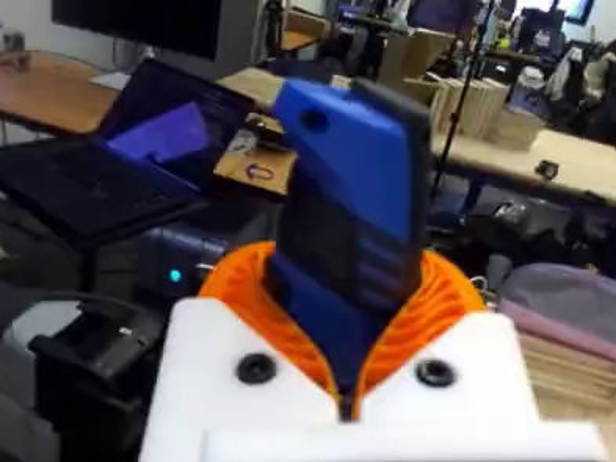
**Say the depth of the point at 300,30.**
about 3.66 metres

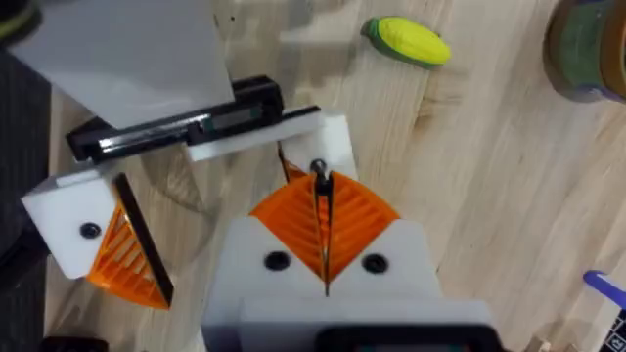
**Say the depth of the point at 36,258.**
about 0.31 metres

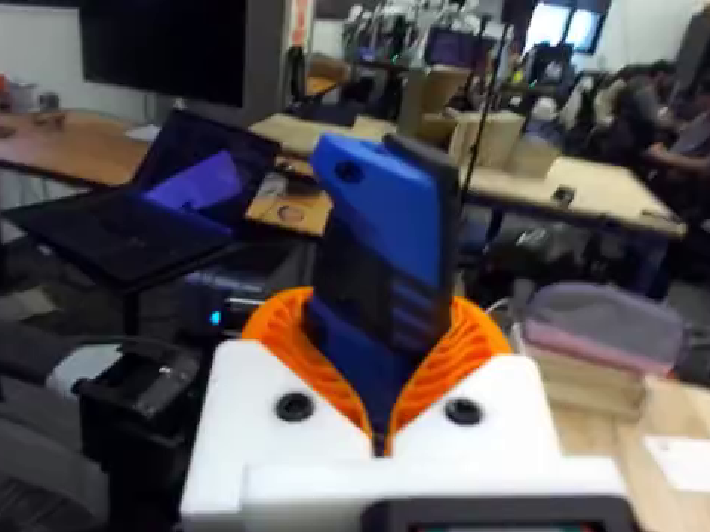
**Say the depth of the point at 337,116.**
about 2.64 metres

